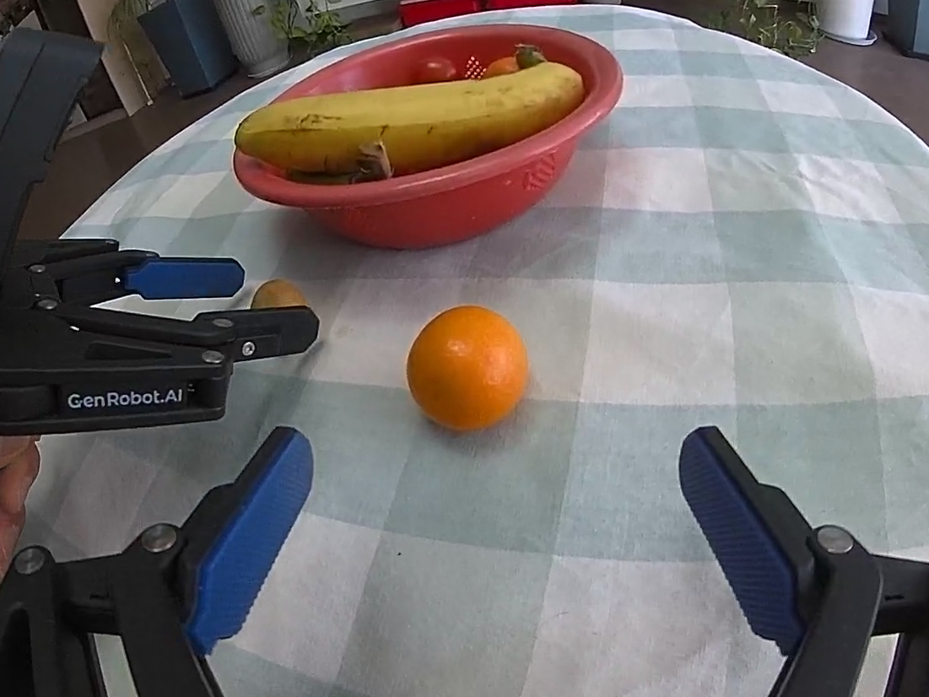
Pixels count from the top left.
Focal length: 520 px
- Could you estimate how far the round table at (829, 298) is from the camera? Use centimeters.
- around 17.0 centimeters
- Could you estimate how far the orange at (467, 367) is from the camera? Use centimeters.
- around 14.7 centimeters
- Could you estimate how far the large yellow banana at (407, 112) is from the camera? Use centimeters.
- around 18.5 centimeters
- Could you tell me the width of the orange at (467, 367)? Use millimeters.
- around 38 millimeters
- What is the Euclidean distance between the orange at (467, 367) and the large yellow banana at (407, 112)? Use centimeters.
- around 10.0 centimeters
